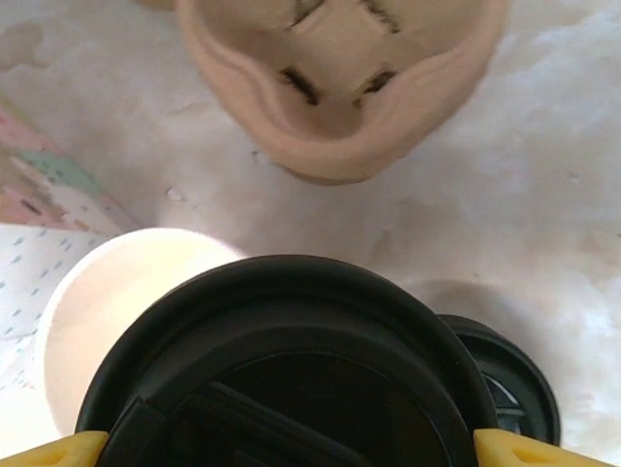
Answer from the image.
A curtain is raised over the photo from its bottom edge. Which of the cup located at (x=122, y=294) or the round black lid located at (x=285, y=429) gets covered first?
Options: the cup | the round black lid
the round black lid
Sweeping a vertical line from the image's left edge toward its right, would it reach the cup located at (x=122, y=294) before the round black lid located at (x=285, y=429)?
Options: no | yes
yes
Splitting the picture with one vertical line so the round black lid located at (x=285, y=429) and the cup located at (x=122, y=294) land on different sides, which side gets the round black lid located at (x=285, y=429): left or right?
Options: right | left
right
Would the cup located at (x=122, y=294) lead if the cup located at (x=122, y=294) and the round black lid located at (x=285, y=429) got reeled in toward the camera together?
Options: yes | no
no
